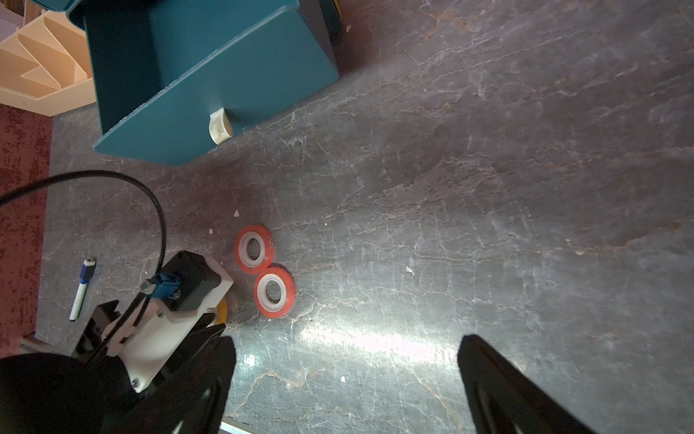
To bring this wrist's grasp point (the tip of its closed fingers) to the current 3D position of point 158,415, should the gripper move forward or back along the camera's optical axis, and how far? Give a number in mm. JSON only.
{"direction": "back", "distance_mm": 34}

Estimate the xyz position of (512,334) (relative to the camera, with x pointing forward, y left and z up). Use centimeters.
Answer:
(19.9, -13.9, -9.3)

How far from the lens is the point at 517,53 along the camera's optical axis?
0.207 metres

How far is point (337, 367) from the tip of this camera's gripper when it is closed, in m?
0.186

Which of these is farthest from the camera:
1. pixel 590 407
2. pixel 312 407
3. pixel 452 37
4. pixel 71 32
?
pixel 71 32

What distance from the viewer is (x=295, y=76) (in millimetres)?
168

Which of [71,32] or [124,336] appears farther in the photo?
[71,32]

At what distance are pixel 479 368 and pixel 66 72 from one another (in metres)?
0.665

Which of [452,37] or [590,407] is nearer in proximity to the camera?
[590,407]

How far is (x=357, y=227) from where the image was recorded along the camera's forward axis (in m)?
0.252

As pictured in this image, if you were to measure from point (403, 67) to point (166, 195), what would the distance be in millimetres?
362

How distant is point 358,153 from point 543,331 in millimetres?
213

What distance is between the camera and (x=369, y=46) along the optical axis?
257mm

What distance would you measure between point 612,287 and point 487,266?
8.0 cm

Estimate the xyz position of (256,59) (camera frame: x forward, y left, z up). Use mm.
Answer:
(146, 52, 85)

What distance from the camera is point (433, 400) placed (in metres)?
0.217

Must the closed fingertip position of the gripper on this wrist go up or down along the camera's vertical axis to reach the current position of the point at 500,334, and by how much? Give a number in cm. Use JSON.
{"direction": "down", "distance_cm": 4.4}

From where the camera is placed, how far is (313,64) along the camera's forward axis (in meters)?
0.163

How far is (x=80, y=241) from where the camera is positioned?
1.454ft

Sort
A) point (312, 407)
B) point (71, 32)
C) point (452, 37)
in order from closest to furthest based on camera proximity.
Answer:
point (452, 37)
point (312, 407)
point (71, 32)

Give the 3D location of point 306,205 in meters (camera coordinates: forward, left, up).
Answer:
(0.275, 0.040, 0.007)

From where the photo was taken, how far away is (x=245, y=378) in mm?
293

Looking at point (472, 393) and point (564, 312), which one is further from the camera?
point (564, 312)

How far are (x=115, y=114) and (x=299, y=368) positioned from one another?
0.927 ft

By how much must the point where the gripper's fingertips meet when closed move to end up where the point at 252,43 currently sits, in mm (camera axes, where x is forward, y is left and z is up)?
(41, 51, 138)

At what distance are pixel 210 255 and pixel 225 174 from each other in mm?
102

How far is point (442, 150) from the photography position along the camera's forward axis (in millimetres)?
226
